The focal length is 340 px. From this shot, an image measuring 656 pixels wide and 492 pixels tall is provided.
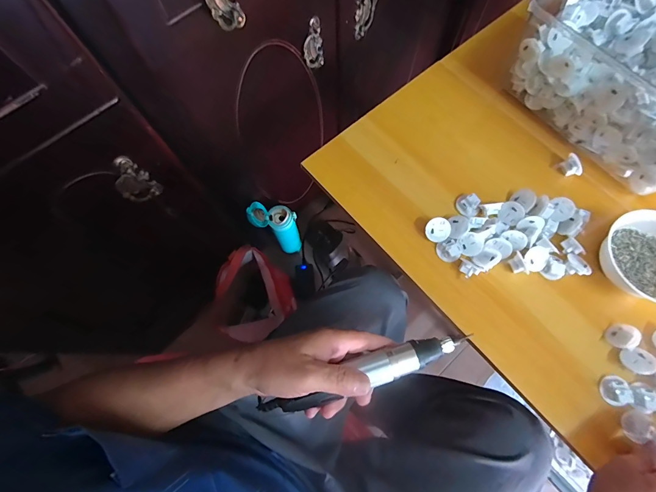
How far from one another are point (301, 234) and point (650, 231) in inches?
28.88

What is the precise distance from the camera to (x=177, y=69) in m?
0.434

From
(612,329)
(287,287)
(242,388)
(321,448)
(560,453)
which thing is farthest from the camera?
(287,287)

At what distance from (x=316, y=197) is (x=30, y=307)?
2.241 ft

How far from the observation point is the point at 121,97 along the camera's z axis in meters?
0.351

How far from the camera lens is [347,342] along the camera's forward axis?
0.339 metres

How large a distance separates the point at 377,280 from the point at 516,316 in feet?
0.595

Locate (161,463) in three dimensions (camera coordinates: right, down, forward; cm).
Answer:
(-15.1, 19.7, 30.6)

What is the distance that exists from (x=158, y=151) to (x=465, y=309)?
0.488 m

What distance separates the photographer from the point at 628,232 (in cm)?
44.3

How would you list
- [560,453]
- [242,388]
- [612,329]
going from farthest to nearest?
[560,453] → [612,329] → [242,388]

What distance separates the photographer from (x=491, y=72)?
0.521 m

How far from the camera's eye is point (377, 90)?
0.730 m

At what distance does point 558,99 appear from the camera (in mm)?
467

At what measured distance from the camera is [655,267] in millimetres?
431

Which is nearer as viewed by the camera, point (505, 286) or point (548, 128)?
point (505, 286)

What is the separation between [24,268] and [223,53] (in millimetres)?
449

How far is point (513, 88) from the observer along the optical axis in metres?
0.508

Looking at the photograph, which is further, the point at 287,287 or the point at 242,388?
the point at 287,287

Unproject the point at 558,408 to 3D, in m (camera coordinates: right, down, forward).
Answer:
(0.267, 0.189, 0.391)

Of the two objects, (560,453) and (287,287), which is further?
(287,287)

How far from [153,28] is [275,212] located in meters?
0.479

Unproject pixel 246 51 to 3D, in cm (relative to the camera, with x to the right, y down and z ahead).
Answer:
(-11.0, -26.2, 45.6)
